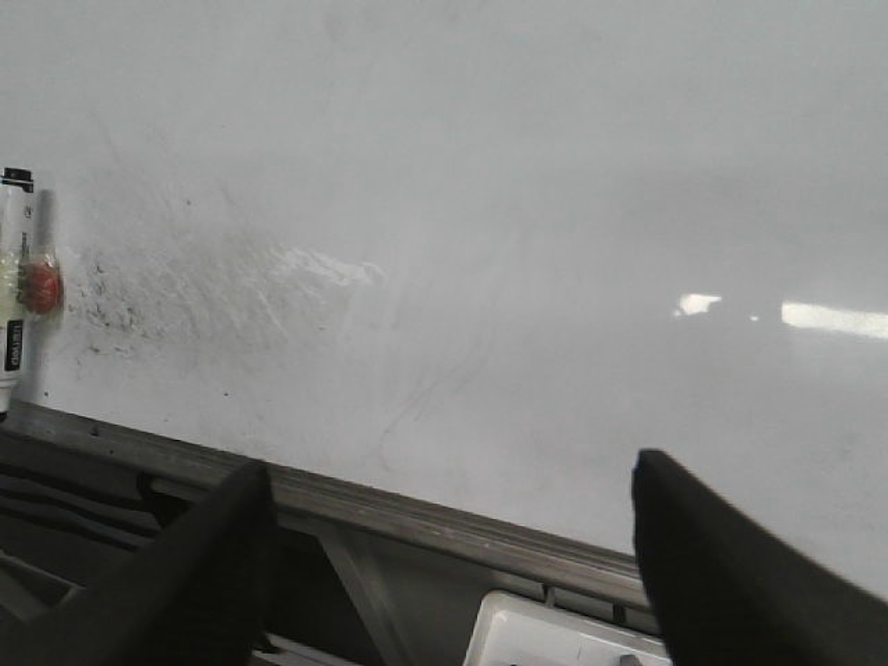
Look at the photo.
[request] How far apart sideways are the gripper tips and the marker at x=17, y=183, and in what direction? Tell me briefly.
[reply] Something like 22.8 cm to the left.
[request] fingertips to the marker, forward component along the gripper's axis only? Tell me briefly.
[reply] About 27.3 cm.
